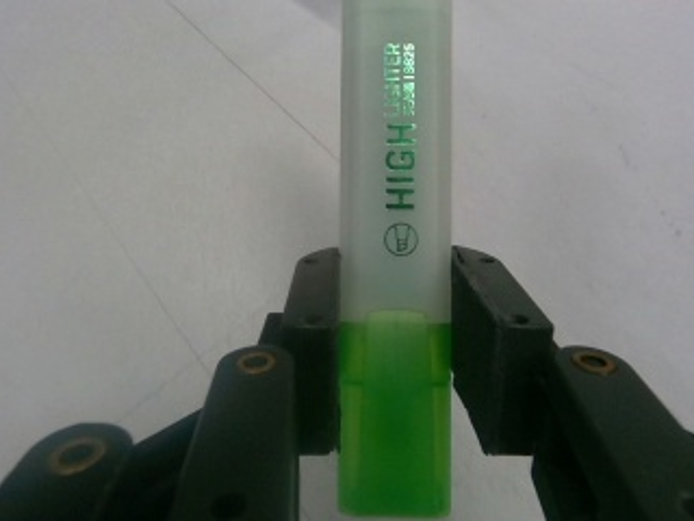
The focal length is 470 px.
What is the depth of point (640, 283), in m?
0.169
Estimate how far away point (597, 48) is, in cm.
21.3
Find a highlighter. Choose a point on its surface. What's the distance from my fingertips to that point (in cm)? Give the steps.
Where the fingertips would meet: at (390, 287), depth ≈ 11.2 cm
Highlighter: at (395, 40), depth ≈ 8.7 cm
Forward = object depth - fingertip depth = 8.7 - 11.2 = -2.5 cm
Right of the fingertips ≈ -0.1 cm
Down from the fingertips ≈ -4.7 cm
Straight-line distance = √(forward² + right² + down²) = √((-2.5)² + (-0.1)² + (-4.7)²) = 5.3 cm
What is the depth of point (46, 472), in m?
0.053
